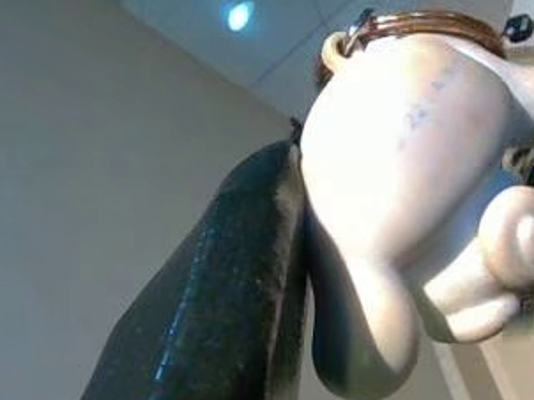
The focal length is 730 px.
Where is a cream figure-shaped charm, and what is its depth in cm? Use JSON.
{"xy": [425, 229], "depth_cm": 8.2}
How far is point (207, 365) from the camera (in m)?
0.060
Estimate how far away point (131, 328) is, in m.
0.067
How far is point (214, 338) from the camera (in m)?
0.062
